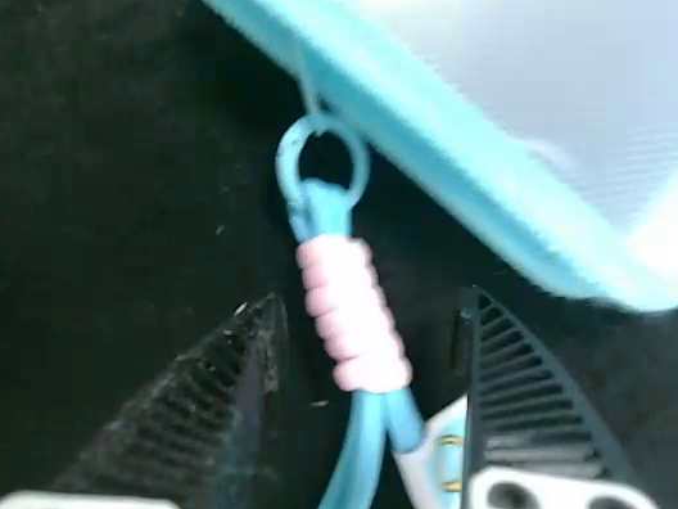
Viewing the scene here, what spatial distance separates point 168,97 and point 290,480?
3.74 inches

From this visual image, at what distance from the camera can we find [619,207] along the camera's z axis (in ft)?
0.492

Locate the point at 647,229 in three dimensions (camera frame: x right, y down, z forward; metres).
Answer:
(0.079, -0.006, 0.151)

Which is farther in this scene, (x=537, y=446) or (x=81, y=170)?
(x=81, y=170)

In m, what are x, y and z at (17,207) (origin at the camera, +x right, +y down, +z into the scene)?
(-0.070, -0.010, 0.126)

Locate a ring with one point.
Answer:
(320,169)

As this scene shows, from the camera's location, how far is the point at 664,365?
0.159 metres

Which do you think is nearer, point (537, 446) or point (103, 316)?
point (537, 446)

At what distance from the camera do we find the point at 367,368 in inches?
5.07

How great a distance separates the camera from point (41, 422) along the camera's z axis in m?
0.132

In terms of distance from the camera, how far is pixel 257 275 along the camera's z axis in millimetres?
137

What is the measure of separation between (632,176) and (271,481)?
118mm

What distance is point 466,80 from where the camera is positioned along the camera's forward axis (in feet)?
0.462

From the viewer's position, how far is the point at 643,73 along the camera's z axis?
148 millimetres

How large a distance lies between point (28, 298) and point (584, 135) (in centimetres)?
13.8

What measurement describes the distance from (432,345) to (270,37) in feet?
0.270

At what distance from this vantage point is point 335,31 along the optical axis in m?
0.111
